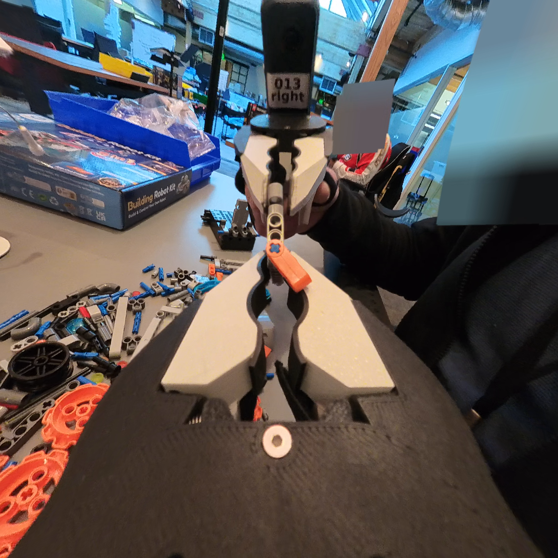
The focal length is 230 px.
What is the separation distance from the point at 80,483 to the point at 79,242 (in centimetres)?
33.8

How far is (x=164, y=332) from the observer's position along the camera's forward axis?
80mm

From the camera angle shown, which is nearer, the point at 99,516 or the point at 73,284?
the point at 99,516

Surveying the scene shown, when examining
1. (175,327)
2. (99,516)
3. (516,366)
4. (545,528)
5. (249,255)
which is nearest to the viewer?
(99,516)

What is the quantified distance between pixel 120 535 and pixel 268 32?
0.280 meters

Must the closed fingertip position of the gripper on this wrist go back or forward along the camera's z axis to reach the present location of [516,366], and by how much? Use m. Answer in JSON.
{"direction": "forward", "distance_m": 0.042}

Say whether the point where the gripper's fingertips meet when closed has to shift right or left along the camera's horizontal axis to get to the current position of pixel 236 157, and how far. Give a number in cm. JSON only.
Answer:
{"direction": "left", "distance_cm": 4.2}

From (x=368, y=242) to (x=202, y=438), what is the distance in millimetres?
350

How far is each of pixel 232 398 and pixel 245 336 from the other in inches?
0.74

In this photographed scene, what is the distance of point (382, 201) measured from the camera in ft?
6.744

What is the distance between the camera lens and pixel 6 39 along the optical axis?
4.918 feet

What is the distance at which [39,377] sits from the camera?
6.05 inches

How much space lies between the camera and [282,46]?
0.193 m

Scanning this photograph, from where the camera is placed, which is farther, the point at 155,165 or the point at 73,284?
the point at 155,165

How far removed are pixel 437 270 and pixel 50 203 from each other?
1.868ft

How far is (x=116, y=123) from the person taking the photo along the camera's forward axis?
1.516 ft

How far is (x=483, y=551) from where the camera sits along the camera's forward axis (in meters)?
0.037

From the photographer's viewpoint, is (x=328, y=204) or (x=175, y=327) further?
(x=328, y=204)

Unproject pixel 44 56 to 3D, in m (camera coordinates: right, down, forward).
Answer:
(-1.471, -1.393, 1.466)

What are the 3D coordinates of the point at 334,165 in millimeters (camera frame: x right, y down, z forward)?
(431, -878, 1812)

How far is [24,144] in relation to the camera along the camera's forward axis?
328 millimetres

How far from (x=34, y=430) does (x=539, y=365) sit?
13.97 inches

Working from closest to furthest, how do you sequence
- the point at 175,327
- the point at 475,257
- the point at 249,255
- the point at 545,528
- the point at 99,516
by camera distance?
the point at 99,516 < the point at 175,327 < the point at 545,528 < the point at 475,257 < the point at 249,255

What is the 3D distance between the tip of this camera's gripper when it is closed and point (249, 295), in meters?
0.061

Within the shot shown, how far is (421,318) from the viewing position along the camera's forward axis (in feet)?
0.980

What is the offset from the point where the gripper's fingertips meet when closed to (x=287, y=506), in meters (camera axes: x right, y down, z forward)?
(0.001, 0.055, -0.111)

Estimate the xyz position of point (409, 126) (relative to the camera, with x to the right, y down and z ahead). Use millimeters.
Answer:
(2473, -2904, 4452)
